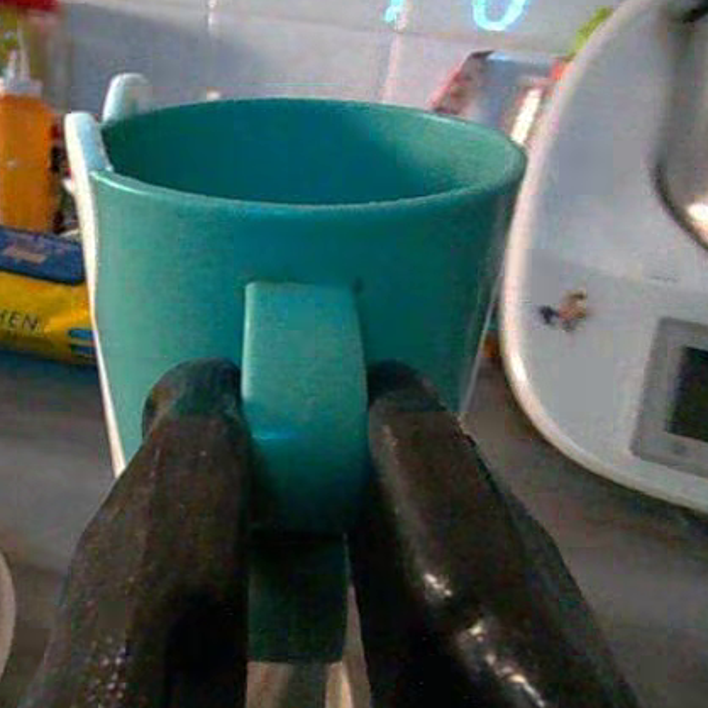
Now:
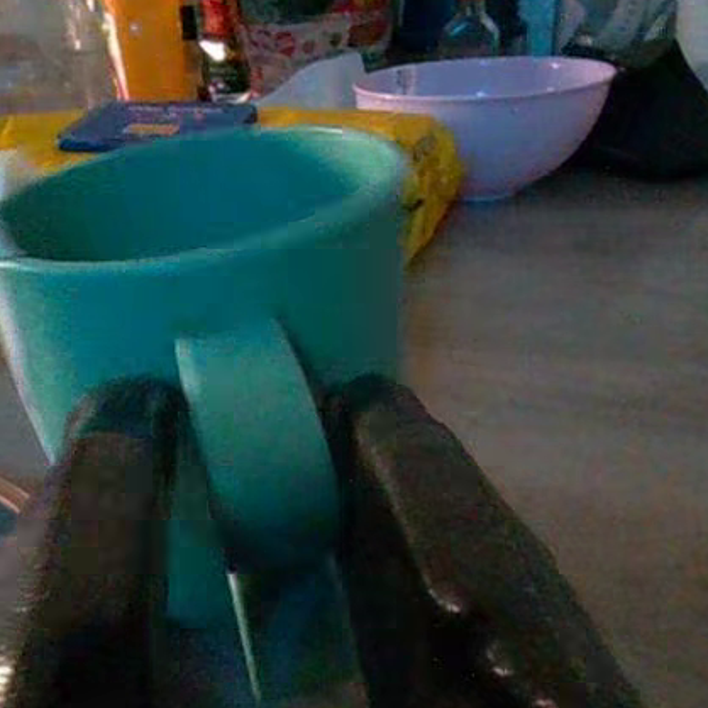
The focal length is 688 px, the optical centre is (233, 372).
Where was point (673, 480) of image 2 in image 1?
hidden
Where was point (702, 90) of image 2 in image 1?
hidden
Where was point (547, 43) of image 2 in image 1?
hidden
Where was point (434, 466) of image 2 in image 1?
on the gripper
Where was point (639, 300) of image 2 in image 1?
hidden
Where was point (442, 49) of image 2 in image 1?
hidden
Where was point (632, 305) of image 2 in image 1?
hidden
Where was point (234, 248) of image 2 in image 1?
moved
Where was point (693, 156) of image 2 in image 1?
hidden
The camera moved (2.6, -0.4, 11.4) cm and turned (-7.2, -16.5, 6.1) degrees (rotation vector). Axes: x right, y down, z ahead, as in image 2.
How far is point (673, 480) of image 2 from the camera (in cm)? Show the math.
Same point in image 1: hidden, so can't triangulate
Estimated depth ≈ 17.0 cm
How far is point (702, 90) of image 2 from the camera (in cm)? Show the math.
Same point in image 1: hidden, so can't triangulate
Estimated depth ≈ 37.4 cm
